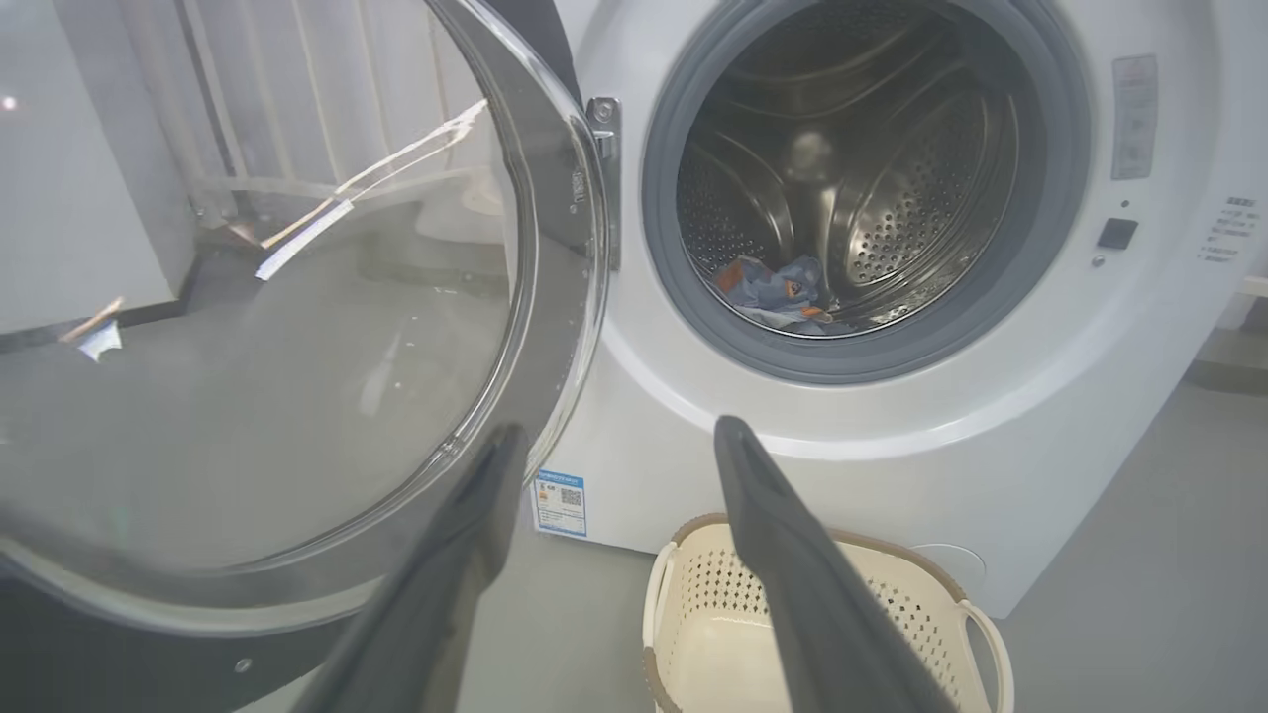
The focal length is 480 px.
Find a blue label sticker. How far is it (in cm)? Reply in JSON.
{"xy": [561, 488], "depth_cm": 61.2}
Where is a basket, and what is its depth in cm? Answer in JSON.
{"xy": [710, 655], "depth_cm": 55.6}
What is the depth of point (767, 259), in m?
0.775
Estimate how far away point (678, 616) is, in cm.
55.0
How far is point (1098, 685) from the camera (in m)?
0.521
